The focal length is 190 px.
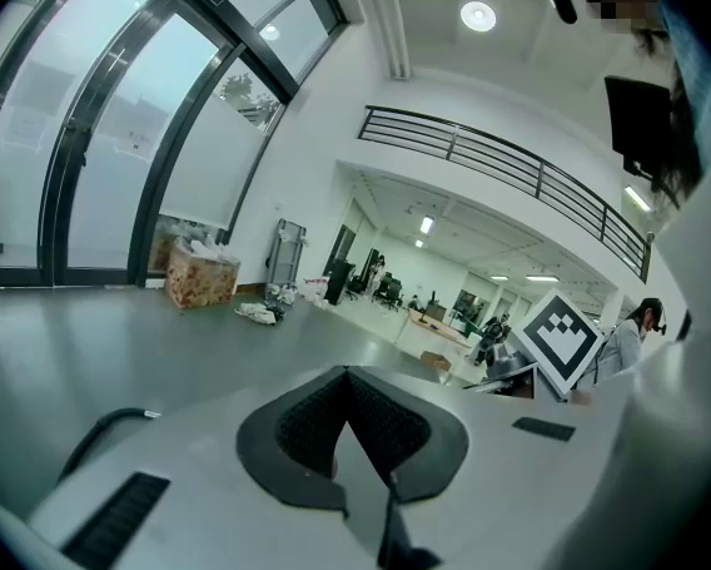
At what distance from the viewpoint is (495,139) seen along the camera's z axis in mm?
2351

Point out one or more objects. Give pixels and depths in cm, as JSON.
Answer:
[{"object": "cardboard box", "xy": [200, 279], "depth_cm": 143.6}]

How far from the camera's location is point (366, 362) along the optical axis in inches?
81.94

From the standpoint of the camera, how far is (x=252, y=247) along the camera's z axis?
2.171 meters

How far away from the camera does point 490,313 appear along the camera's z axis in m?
7.297

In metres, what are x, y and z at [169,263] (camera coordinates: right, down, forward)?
(-1.763, -0.184, 1.341)

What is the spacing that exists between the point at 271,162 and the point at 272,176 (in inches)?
6.62

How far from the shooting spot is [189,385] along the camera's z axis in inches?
31.16

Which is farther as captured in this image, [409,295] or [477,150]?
[409,295]

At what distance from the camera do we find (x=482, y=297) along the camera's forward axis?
7359 millimetres

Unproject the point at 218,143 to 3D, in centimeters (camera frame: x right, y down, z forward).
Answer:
(-136.5, -142.1, 135.2)

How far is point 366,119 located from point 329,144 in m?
1.078

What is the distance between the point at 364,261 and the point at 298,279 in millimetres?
4112

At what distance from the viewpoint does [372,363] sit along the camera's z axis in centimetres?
211.1

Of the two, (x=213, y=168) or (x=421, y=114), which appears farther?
(x=421, y=114)

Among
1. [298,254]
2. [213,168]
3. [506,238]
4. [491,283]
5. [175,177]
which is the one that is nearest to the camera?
[175,177]

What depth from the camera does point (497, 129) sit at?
230.1 cm

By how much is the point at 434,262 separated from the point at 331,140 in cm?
609.2
